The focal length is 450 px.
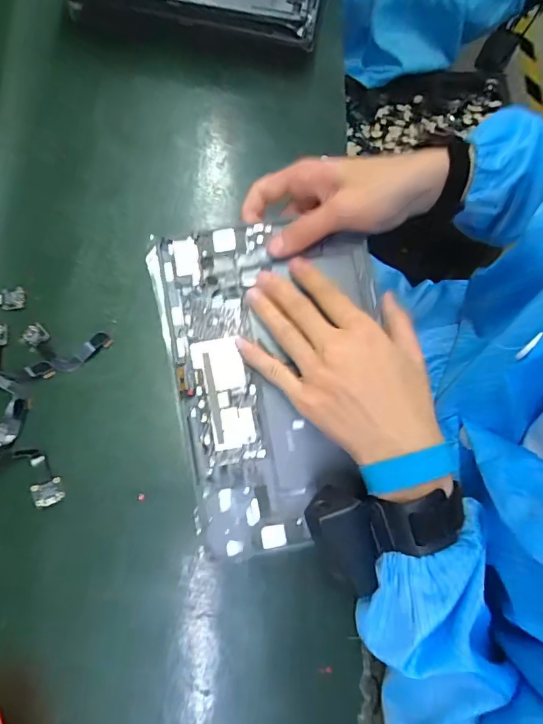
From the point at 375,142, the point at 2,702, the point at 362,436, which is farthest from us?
the point at 375,142

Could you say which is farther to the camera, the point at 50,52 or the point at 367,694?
the point at 50,52

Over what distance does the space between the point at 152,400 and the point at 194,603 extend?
6.57 inches

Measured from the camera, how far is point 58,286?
412 mm

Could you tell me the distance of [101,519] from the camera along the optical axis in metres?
0.367

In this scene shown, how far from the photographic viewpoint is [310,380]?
12.40 inches

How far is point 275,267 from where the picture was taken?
0.360 metres

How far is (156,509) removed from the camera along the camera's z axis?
37.2 centimetres

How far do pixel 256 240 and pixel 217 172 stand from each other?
12.8cm

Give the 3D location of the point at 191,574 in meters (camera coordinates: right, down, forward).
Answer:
(-0.064, 0.171, 0.362)

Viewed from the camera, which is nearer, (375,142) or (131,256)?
(131,256)

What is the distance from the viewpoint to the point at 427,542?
0.913 feet

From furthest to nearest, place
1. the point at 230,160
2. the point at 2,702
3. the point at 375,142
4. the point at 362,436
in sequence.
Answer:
the point at 375,142 > the point at 230,160 > the point at 2,702 > the point at 362,436

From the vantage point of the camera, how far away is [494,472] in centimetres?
27.8

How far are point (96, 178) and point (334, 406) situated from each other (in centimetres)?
32.0

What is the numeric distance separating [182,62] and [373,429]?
0.434 m

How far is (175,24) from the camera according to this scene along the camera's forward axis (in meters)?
0.454

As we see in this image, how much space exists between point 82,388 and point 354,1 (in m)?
0.695

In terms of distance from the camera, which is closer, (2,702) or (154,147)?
(2,702)

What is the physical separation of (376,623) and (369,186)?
309mm

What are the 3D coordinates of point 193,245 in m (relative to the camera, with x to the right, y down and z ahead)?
(-0.063, -0.094, 0.364)

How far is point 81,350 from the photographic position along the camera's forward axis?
397 mm

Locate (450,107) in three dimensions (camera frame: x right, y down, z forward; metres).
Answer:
(0.303, -0.429, 0.762)
